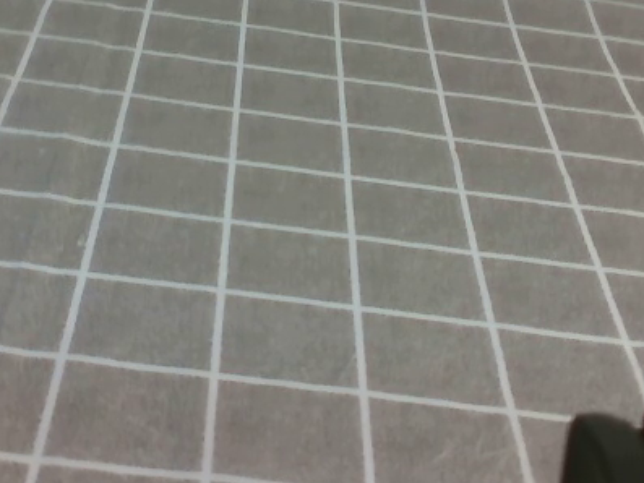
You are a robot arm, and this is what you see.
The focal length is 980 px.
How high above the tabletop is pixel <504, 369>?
0.0 cm.
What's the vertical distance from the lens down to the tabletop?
23.6 cm.
